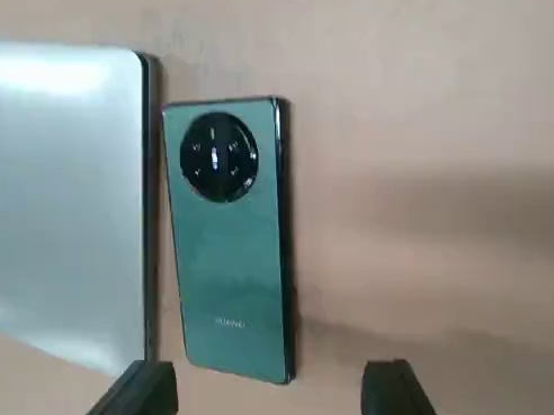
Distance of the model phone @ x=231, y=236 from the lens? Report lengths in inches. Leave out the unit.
9.5
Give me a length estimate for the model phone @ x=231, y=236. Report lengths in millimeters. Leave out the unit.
156
